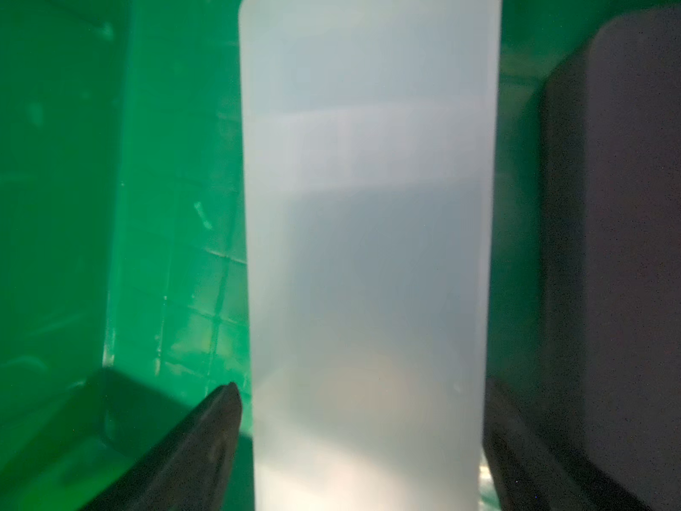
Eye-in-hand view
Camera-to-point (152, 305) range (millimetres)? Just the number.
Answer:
131
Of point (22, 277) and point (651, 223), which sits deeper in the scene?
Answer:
point (22, 277)
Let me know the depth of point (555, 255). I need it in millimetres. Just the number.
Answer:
82
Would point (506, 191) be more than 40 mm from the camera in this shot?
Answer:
Yes.
